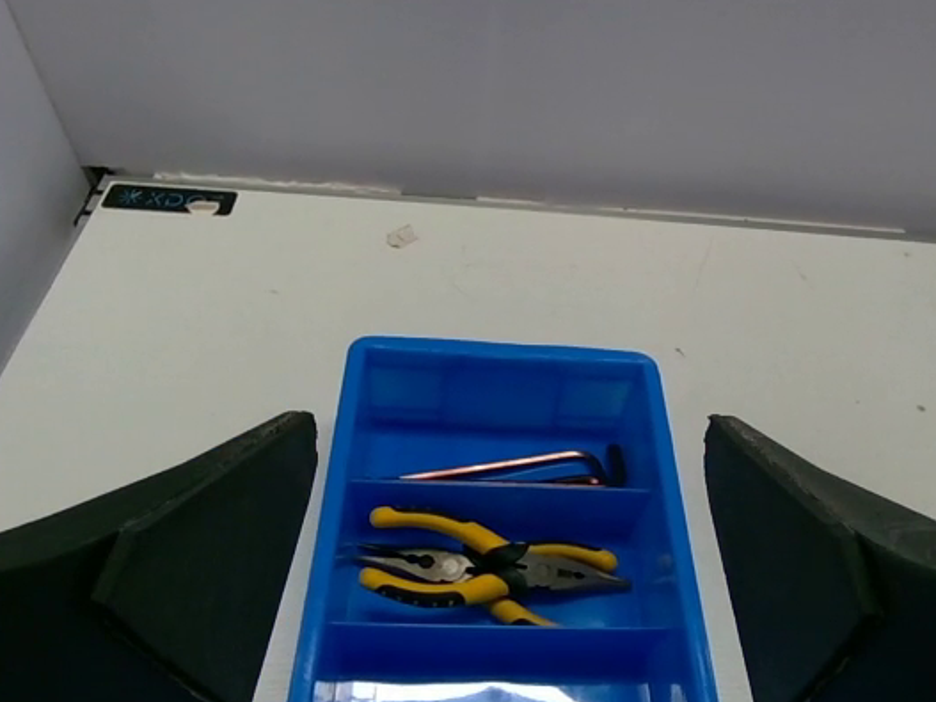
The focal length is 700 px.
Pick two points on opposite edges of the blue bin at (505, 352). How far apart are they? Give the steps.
Physical span ≈ 19.6 cm
Edges: (313, 554), (691, 554)
Span in pixels = 691 - 313 = 378 px
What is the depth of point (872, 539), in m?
0.079
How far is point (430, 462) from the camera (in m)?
0.479
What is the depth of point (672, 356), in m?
0.576
